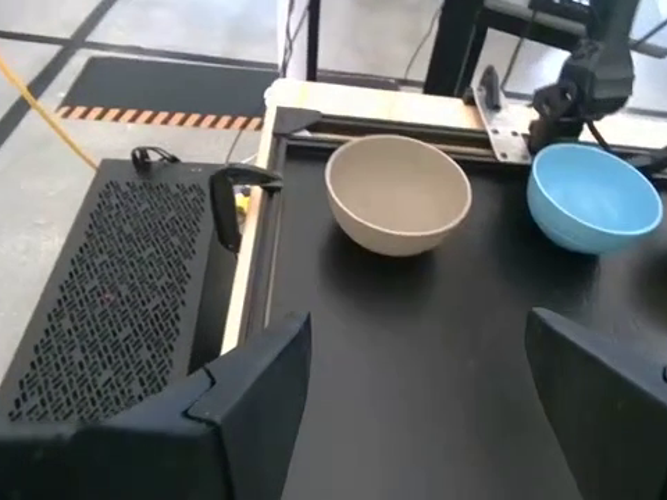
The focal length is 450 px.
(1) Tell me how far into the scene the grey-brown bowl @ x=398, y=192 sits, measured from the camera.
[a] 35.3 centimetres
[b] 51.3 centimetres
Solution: [b]
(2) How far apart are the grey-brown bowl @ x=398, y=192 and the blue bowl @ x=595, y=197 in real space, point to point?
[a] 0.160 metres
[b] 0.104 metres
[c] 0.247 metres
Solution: [c]
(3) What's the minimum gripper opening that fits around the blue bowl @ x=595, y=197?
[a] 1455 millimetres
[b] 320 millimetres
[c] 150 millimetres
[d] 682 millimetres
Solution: [c]
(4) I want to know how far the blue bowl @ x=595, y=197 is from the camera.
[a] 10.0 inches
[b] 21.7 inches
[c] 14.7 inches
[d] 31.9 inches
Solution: [b]
